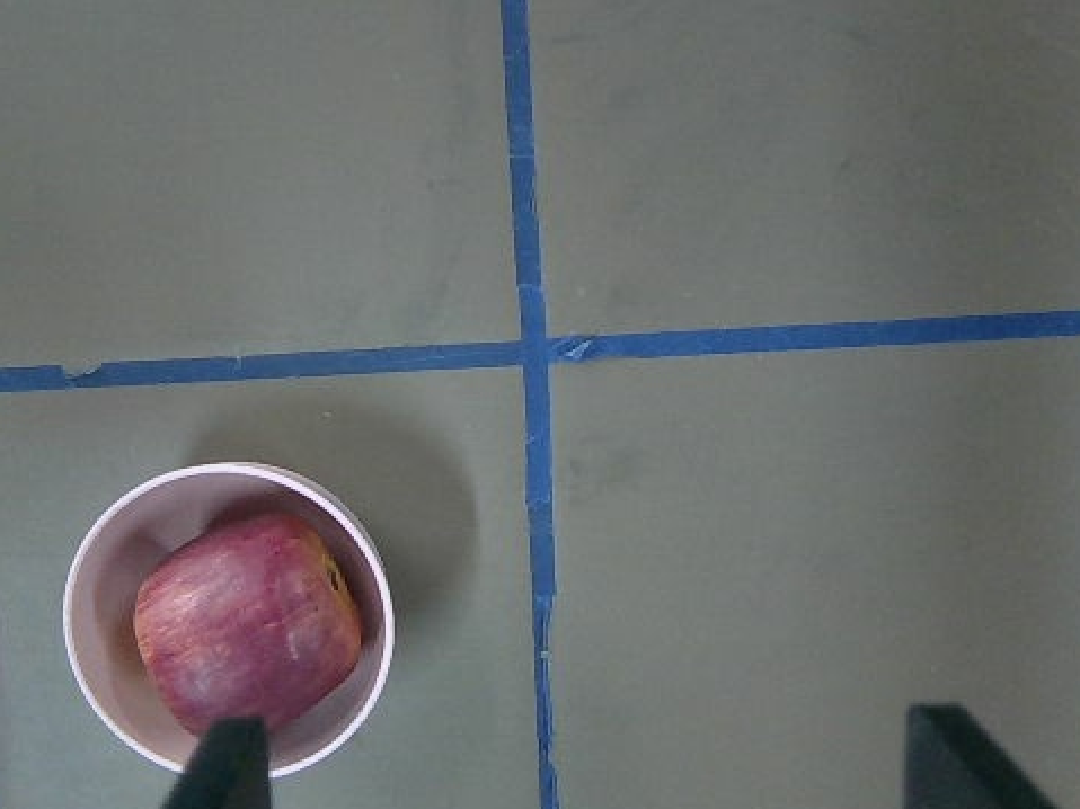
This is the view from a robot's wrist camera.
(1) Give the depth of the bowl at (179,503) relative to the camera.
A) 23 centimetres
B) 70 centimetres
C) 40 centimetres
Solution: C) 40 centimetres
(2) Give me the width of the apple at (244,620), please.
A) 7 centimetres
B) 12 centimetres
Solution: A) 7 centimetres
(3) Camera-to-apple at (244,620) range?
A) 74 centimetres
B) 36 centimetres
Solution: B) 36 centimetres
